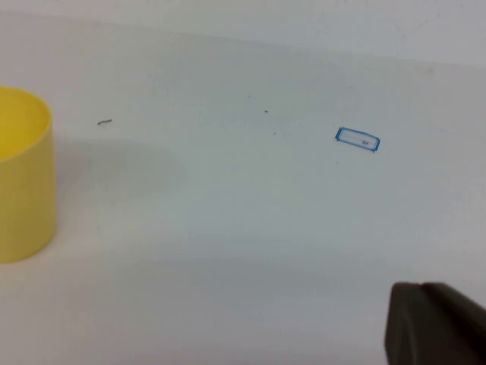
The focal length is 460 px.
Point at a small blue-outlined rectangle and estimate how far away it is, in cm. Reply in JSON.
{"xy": [357, 140], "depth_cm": 38.7}
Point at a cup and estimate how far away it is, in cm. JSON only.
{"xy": [23, 175], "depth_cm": 24.2}
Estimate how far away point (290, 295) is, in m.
0.272
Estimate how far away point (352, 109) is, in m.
0.420
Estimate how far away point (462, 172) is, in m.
0.370
